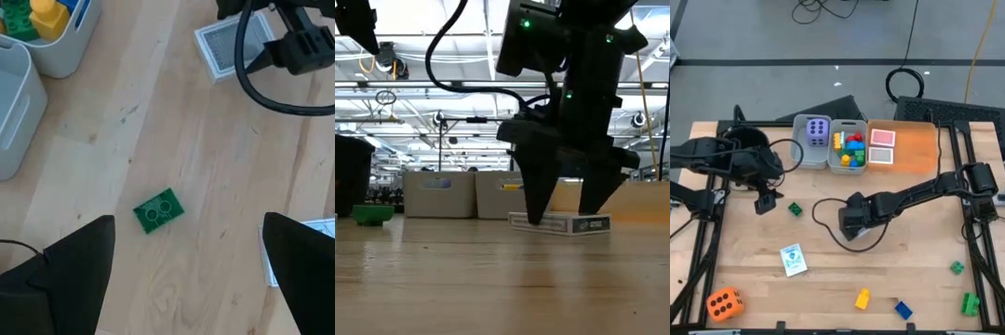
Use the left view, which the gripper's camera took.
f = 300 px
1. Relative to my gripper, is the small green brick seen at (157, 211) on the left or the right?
left
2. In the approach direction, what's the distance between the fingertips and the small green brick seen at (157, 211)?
19 cm
